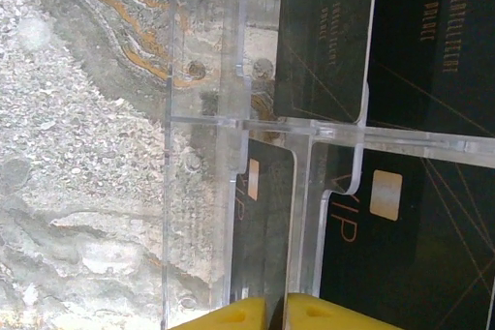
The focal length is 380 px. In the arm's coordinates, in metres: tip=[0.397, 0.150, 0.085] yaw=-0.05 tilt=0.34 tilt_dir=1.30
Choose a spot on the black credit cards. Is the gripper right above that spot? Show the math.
Black credit cards: at (447, 43)
Going straight down, the gripper lands at: (263, 235)
Offset right in the image ≈ 0.036 m
Offset up in the image ≈ 0.062 m
Image right, in the arm's axes = (cos(yaw), sin(yaw)) = (cos(-0.05), sin(-0.05)) = (0.999, -0.050)
Image up, in the arm's axes = (-sin(yaw), cos(yaw)) = (0.050, 0.999)
Move = offset right × image right + offset up × image up = 0.036 × (0.999, -0.050) + 0.062 × (0.050, 0.999) = (0.039, 0.060) m
Goal = tip + move = (0.397, 0.150) + (0.039, 0.060) = (0.436, 0.210) m
Distance to move = √(0.039² + 0.060²) = 0.072 m
Lined up (within 0.02 m)? 0.072 ≥ 0.02, so no
